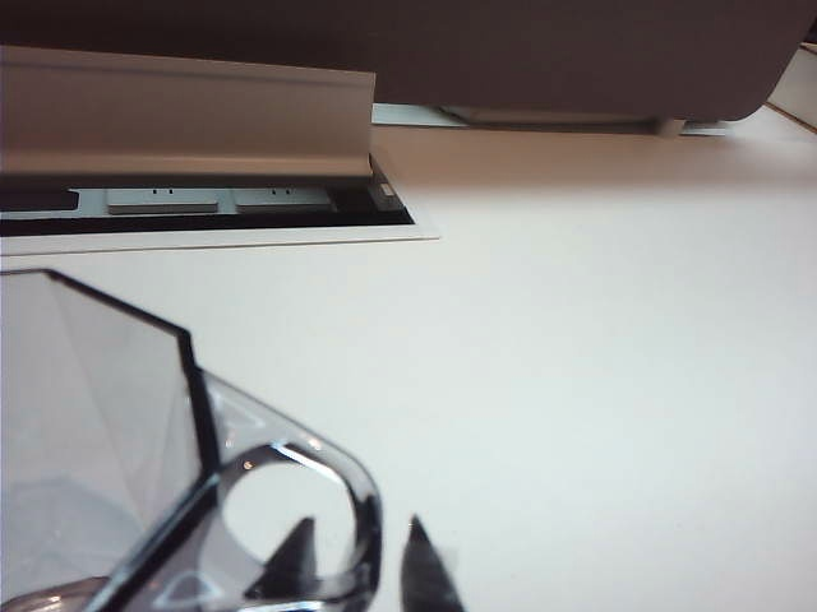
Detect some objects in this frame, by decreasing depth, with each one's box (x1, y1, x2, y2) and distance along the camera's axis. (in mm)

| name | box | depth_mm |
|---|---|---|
| dark desk partition | [0, 0, 817, 120] | 515 |
| white power socket | [106, 187, 218, 214] | 323 |

